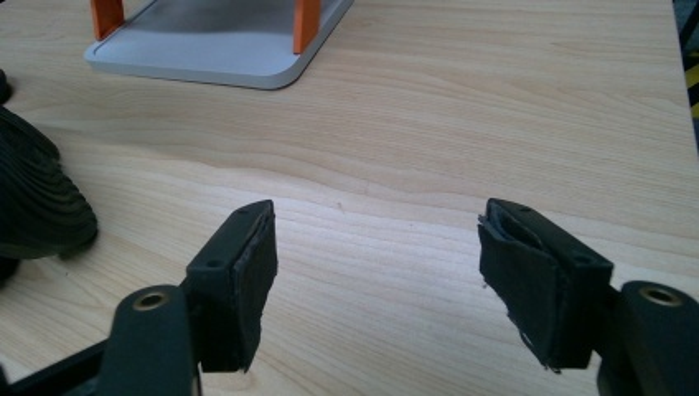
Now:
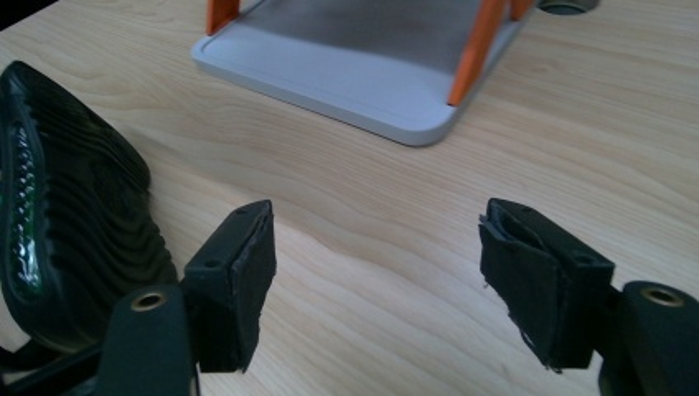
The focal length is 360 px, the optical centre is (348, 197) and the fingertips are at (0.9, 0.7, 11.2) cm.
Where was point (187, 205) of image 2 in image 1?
[96, 165]
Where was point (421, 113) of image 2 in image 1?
[273, 62]
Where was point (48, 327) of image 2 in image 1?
out of view
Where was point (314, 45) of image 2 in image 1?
[191, 34]
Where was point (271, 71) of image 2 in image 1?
[157, 58]
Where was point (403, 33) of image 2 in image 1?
[260, 15]
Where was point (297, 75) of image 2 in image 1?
[178, 57]
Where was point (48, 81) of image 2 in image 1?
out of view
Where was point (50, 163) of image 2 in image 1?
out of view
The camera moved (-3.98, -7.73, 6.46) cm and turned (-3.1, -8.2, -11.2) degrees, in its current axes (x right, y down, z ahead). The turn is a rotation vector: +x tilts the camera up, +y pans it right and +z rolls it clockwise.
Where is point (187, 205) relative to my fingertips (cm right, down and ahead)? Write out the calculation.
Match in image 1: (96, 165)
Lens distortion: small
Corrected for the turn = (96, 165) rotated by (3.1, 8.2, 11.2) degrees = (176, 109)
Disparity in y = 109 − 205 = -96 px
Pixels from centre = 109 − 197 = -88 px
Depth = (focal length × move down − pixels from centre × move ahead) / disparity = (360 × (-7.73) − (-88) × 6.46) / (-96) = (-2782.8 − (-568.48)) / (-96) = -2214.32 / (-96) = 23.1 cm
Right of the camera = (x − centre x) × depth / focal length = (187 − 348) × 23.1 / 360 = -10.3 cm
Down from the camera = (y − centre y) × depth / focal length = (205 − 197) × 23.1 / 360 = 0.5 cm
Offset = (right, down, depth) − fingertips = (-10.3, 0.5, 23.1) − (0.9, 0.7, 11.2) = (-11.2, -0.2, 11.9) cm
Between the fingers? no
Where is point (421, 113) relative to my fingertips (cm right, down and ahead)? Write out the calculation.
Match in image 1: (273, 62)
Lens distortion: small
Corrected for the turn = (273, 62) rotated by (3.1, 8.2, 11.2) degrees = (354, 34)
Disparity in y = 34 − 113 = -79 px
Pixels from centre = 34 − 197 = -163 px
Depth = (focal length × move down − pixels from centre × move ahead) / disparity = (360 × (-7.73) − (-163) × 6.46) / (-79) = (-2782.8 − (-1052.98)) / (-79) = -1729.82 / (-79) = 21.9 cm
Right of the camera = (x − centre x) × depth / focal length = (421 − 348) × 21.9 / 360 = 4.4 cm
Down from the camera = (y − centre y) × depth / focal length = (113 − 197) × 21.9 / 360 = -5.1 cm
Offset = (right, down, depth) − fingertips = (4.4, -5.1, 21.9) − (0.9, 0.7, 11.2) = (3.5, -5.8, 10.7) cm
Between the fingers? no
